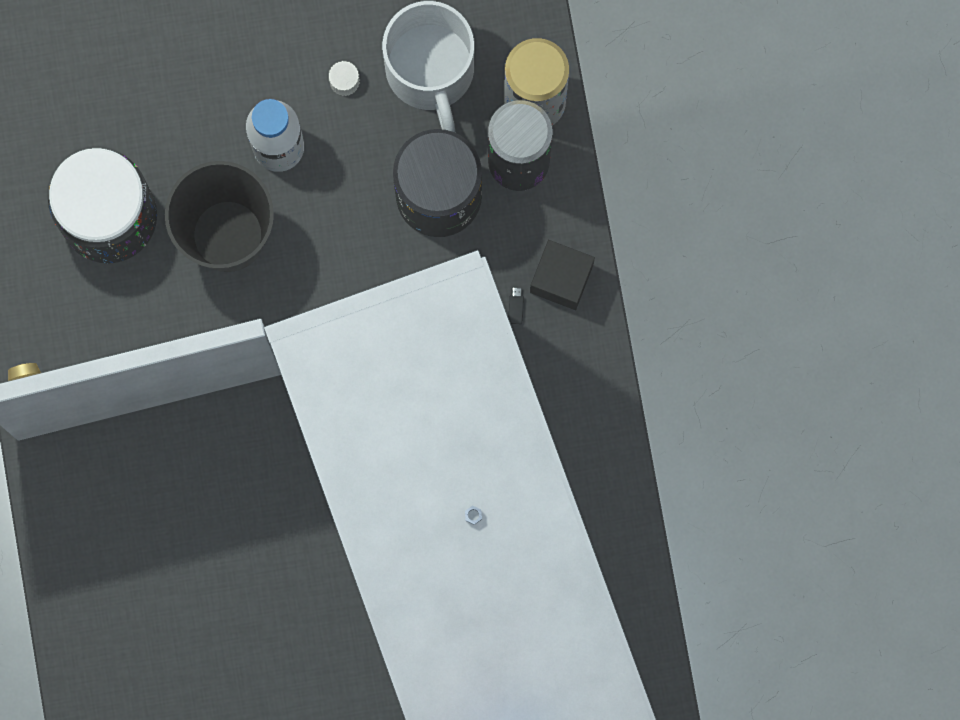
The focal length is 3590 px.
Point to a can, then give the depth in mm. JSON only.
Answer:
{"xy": [438, 182], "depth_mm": 2979}

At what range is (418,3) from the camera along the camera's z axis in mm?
3030

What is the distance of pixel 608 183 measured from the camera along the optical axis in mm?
4011

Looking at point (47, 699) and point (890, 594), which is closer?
point (47, 699)

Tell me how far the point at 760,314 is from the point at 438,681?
1.28m

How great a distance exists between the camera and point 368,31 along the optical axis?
3109 millimetres

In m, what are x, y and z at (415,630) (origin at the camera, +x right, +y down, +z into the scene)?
(-0.050, 0.211, 2.800)

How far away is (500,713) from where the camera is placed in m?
2.79

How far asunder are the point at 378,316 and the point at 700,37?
4.220 ft

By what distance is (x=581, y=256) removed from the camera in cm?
303.9

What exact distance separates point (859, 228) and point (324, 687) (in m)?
1.20

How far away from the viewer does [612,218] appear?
4006mm

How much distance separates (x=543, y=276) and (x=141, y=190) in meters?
0.35

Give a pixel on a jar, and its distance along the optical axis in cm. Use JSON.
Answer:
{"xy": [102, 205], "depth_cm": 297.8}

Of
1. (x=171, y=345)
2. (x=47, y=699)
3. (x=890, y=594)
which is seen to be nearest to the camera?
(x=171, y=345)

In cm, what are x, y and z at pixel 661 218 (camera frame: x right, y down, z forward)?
(20.2, -15.8, 400.6)

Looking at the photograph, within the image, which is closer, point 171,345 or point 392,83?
point 171,345

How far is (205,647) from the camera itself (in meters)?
3.04

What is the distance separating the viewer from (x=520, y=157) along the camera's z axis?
295.8 cm
